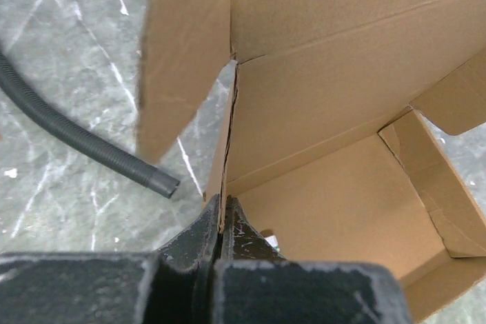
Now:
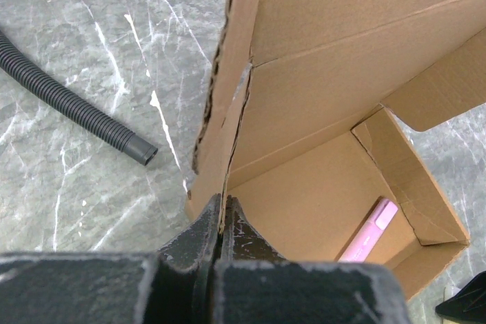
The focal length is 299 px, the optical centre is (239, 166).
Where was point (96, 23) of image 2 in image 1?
[112, 64]
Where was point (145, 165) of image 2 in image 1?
[169, 197]
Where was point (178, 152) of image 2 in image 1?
[200, 180]
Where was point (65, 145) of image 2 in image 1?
[94, 186]
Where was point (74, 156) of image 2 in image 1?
[103, 195]
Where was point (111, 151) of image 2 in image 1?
[136, 187]
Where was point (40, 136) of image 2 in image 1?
[72, 180]
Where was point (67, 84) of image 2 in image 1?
[91, 127]
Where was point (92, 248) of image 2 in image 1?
hidden
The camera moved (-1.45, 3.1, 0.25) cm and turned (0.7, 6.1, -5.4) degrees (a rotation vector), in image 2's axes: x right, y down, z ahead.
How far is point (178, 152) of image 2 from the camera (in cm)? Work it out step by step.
In image 1: (200, 180)
Lens distortion: small
Corrected for the turn = (200, 180) rotated by (-0.7, -6.1, 5.4) degrees = (166, 179)
Shift in y = 179 - 152 = 27 px
Pixels from centre = 179 - 166 = 13 px
Depth = (focal length * move down - pixels from centre * move ahead) / shift = (299 * 3.1 - 13 * 0.25) / 27 = (926.9 - 3.25) / 27 = 923.65 / 27 = 34.2 cm
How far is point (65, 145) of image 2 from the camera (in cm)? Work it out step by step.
In image 1: (94, 186)
Lens distortion: small
Corrected for the turn = (94, 186) rotated by (-0.7, -6.1, 5.4) degrees = (51, 175)
Shift in y = 175 - 145 = 30 px
Pixels from centre = 175 - 166 = 9 px
Depth = (focal length * move down - pixels from centre * move ahead) / shift = (299 * 3.1 - 9 * 0.25) / 30 = (926.9 - 2.25) / 30 = 924.65 / 30 = 30.8 cm
